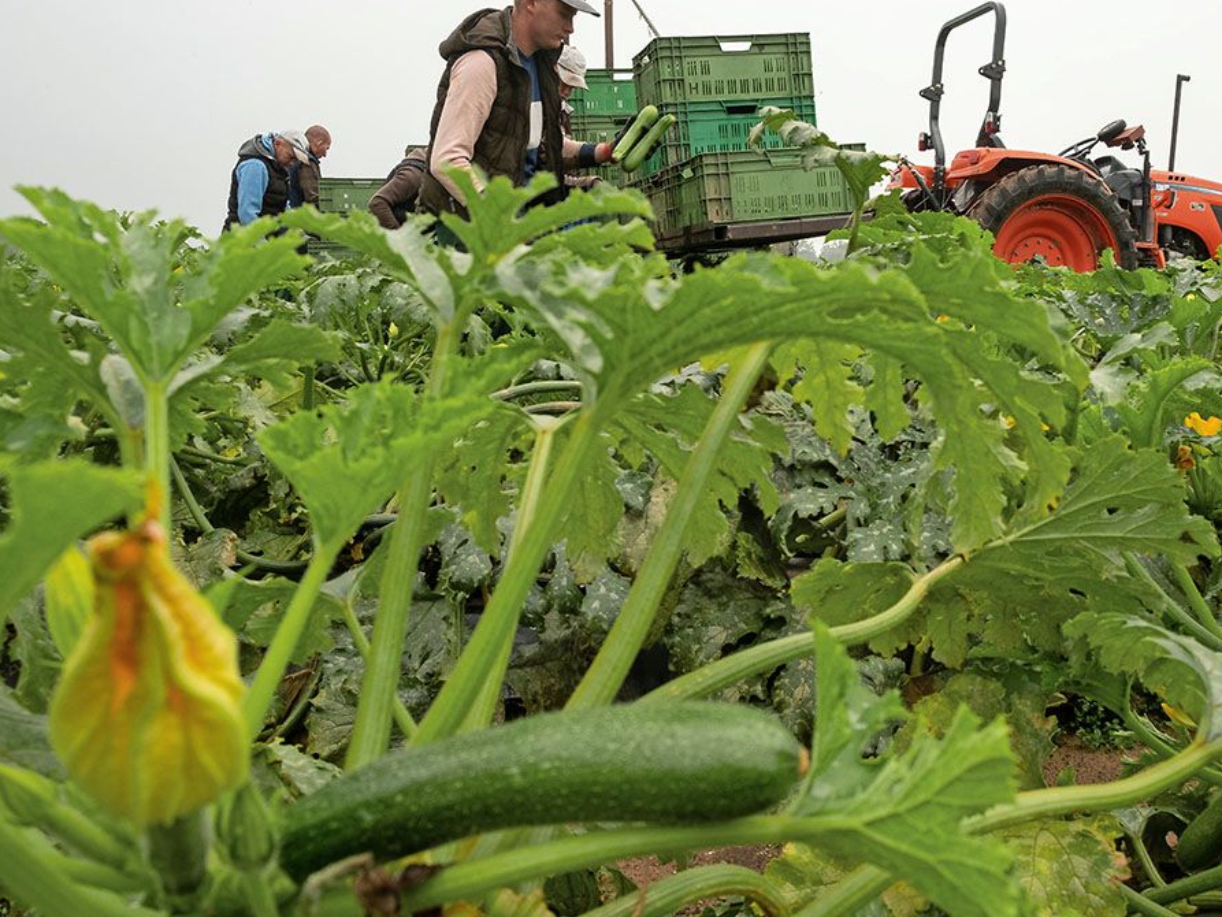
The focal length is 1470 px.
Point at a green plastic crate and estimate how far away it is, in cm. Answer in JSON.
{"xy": [743, 190], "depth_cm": 433.3}
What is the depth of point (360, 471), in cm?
107.4
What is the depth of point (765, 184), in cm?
437.7
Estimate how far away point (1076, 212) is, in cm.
524.2
